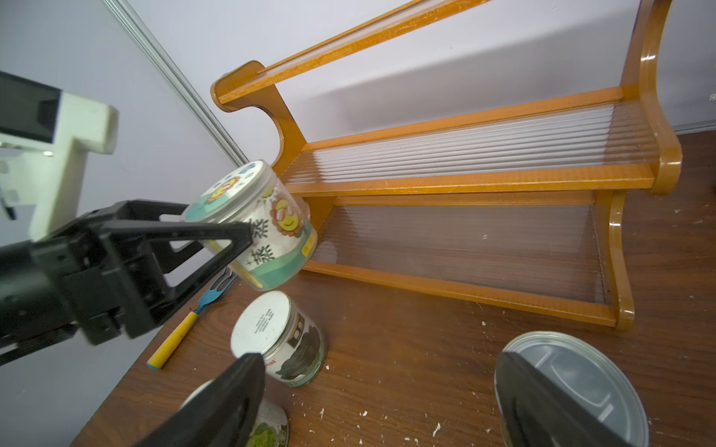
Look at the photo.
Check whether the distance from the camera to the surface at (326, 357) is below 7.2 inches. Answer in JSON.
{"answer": false}

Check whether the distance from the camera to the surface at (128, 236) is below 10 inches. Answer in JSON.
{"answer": true}

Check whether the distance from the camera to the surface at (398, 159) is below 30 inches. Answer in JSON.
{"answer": true}

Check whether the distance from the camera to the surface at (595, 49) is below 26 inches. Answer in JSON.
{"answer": true}

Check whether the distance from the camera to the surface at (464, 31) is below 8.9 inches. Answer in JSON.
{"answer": false}

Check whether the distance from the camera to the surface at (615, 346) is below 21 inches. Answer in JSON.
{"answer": true}

